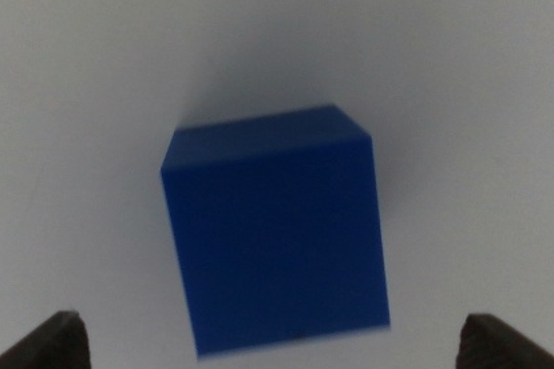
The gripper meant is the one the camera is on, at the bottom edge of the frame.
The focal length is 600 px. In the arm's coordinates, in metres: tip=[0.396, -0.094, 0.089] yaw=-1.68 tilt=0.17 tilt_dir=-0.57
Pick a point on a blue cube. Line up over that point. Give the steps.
Blue cube: at (270, 177)
Spot straight below the gripper: (259, 315)
Offset right in the picture ≈ 0.002 m
Offset up in the picture ≈ 0.033 m
Picture right, in the arm's axes = (cos(yaw), sin(yaw)) = (cos(-1.68), sin(-1.68)) = (-0.109, -0.994)
Picture up, in the arm's axes = (-sin(yaw), cos(yaw)) = (0.994, -0.109)
Move = offset right * picture right + offset up * picture up = 0.002 * (-0.109, -0.994) + 0.033 * (0.994, -0.109) = (0.033, -0.006) m
Goal = tip + move = (0.396, -0.094) + (0.033, -0.006) = (0.429, -0.100) m
Distance to move = sqrt(0.033^2 + (-0.006)^2) = 0.034 m
Already lined up (within 0.02 m)? 0.034 >= 0.02, so no
